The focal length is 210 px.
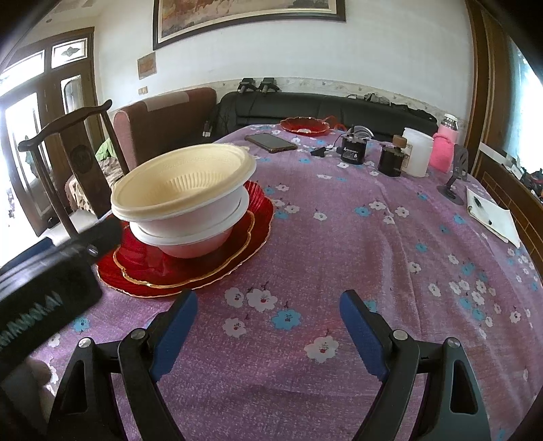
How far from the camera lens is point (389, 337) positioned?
0.219 feet

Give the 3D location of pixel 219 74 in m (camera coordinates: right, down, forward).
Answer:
(-0.450, -1.471, 1.463)

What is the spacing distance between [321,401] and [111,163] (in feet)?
7.969

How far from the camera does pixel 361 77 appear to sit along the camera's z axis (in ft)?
3.846

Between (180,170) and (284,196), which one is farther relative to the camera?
(284,196)

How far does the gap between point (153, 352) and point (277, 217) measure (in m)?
0.227

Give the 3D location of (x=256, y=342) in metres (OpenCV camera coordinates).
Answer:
(-0.009, 0.085, 0.148)

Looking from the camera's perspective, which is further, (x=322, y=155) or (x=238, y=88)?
(x=238, y=88)

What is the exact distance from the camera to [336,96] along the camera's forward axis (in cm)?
130.7

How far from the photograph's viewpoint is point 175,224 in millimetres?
152

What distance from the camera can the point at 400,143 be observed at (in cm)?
35.1

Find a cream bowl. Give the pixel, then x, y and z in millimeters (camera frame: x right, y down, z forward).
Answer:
[183, 183], at (-106, -63, 242)

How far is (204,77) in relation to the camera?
1510mm

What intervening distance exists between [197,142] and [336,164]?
1.239m

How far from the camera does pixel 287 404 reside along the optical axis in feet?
0.358

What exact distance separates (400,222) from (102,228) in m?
0.335

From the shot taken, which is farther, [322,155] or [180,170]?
[322,155]

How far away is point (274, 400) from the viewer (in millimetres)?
111
